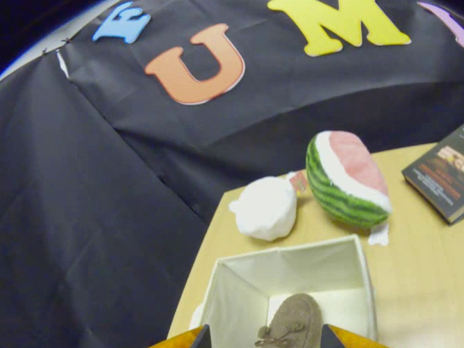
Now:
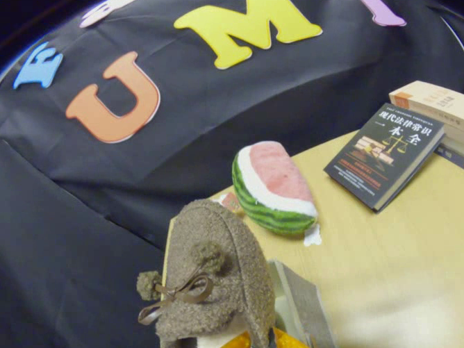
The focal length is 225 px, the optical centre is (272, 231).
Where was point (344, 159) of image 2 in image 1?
[425, 165]
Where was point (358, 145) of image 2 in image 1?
[440, 154]
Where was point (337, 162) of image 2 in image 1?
[416, 167]
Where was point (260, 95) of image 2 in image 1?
[349, 86]
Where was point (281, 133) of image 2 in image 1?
[359, 128]
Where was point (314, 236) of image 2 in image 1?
[381, 235]
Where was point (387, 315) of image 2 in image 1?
[437, 335]
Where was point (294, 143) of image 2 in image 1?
[368, 142]
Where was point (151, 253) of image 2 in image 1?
[193, 223]
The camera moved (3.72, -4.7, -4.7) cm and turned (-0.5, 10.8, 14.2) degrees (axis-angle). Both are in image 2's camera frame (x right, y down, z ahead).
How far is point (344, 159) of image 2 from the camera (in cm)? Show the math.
In image 1: (425, 165)
Lens distortion: too large to triangulate
Depth by eye: about 47.8 cm
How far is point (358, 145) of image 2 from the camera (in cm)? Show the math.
In image 1: (440, 154)
Lens distortion: too large to triangulate
Depth by eye: about 46.1 cm
